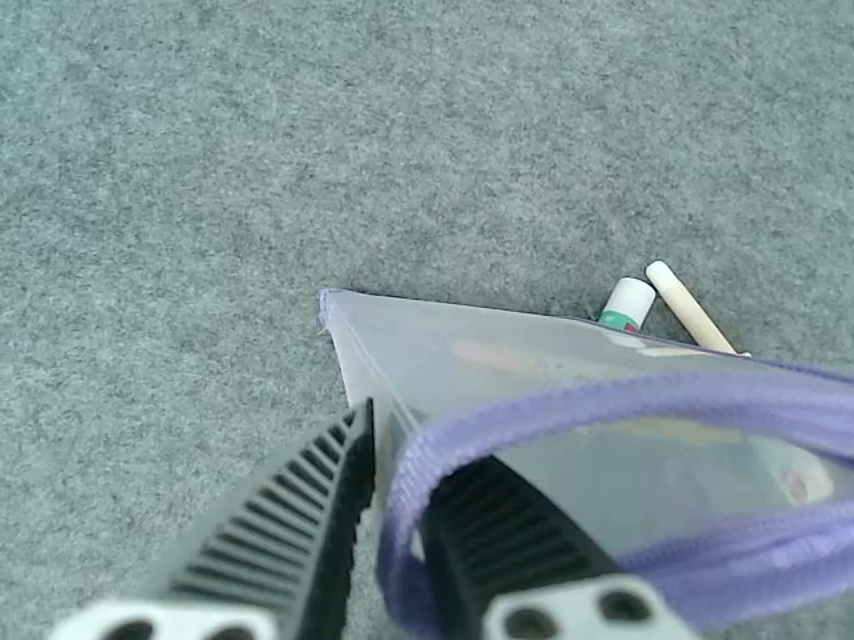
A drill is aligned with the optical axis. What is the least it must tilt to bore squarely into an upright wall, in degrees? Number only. 76
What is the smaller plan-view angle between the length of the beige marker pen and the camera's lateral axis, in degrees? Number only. 56
